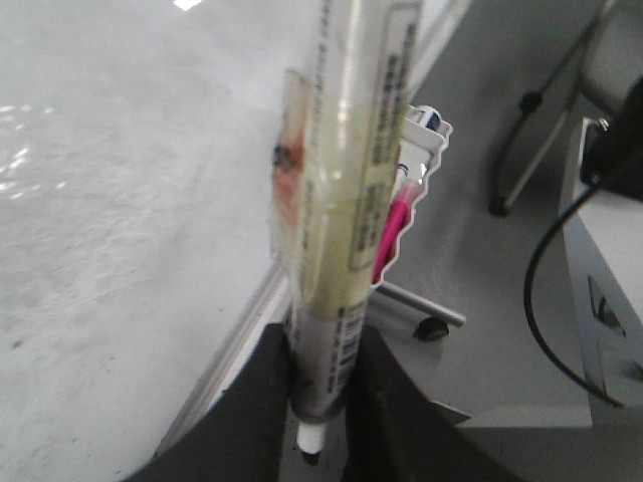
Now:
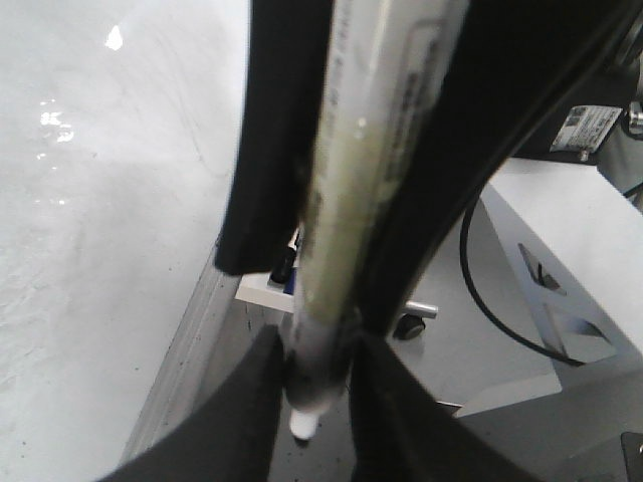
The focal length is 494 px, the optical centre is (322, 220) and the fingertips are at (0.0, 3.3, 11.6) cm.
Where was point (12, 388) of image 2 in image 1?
[112, 301]
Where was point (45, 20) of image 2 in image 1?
out of view
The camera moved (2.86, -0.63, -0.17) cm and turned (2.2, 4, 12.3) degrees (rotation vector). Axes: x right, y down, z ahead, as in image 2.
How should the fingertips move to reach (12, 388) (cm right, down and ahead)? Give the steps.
In image 1: (112, 301)
Lens distortion: small
Corrected for the turn = (112, 301) rotated by (-2.2, -4, -12.3) degrees = (94, 372)
Shift in x = 94 - 12 = 82 px
Pixels from centre = 94 - 322 = -228 px
Depth = (focal length * move right - pixels from centre * move ahead) / shift = (494 * 2.86 - (-228) * (-0.17)) / 82 = (1412.84 - 38.76) / 82 = 1374.08 / 82 = 16.8 cm
Right of the camera ≈ -10.4 cm
Down from the camera ≈ 5.6 cm
Offset = (right, down, depth) - fingertips = (-10.4, 5.6, 16.8) - (0.0, 3.3, 11.6) = (-10.4, 2.3, 5.2) cm
Would closing now pinch that exact spot? no
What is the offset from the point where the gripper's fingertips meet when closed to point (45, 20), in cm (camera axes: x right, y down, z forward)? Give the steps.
In image 1: out of view, so can't triangulate
Depth ≈ 21.1 cm
Right of the camera = (x - centre x) * depth / focal length = (45 - 322) * 21.1 / 494 = -11.8 cm
Down from the camera = (y - centre y) * depth / focal length = (20 - 220) * 21.1 / 494 = -8.5 cm
Offset = (right, down, depth) - fingertips = (-11.8, -8.5, 21.1) - (0.0, 3.3, 11.6) = (-11.8, -11.8, 9.5) cm
Would closing now pinch that exact spot? no
